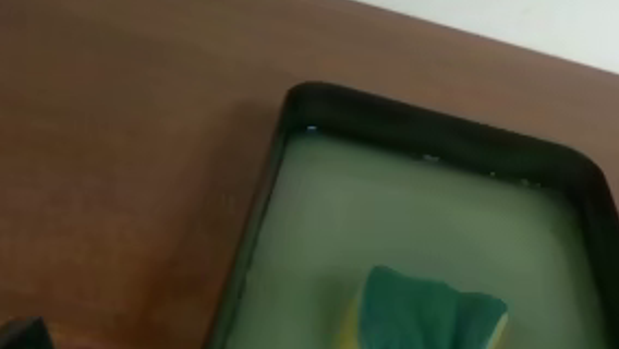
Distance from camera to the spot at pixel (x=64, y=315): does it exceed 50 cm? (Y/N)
N
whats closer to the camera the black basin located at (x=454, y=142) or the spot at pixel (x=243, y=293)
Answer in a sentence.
The nearer one is the spot at pixel (x=243, y=293).
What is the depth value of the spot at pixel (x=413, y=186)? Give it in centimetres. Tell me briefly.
Close to 40.7 cm.
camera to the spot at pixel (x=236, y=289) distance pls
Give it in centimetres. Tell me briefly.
31.6 cm or so.
